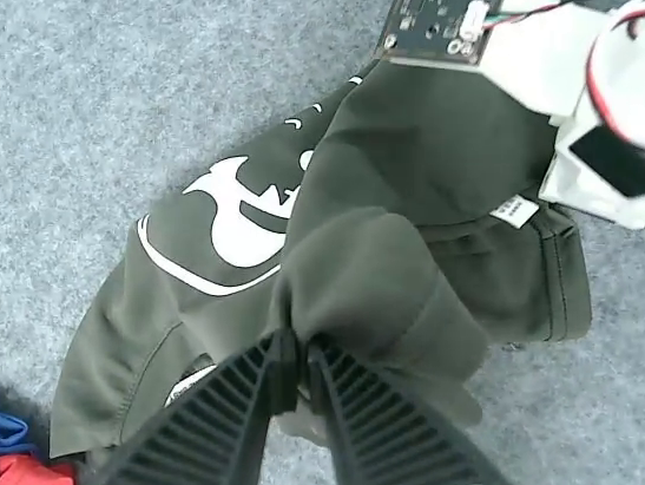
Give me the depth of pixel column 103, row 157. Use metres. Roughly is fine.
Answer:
Approximately 0.26 metres.
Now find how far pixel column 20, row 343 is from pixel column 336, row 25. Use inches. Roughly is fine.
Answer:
Roughly 9 inches.
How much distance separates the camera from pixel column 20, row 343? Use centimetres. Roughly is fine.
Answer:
27 centimetres, roughly.
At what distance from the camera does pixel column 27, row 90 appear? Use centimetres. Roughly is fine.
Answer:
Estimated at 25 centimetres.
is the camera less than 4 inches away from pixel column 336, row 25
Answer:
No.
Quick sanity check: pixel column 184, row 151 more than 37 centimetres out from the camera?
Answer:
No.
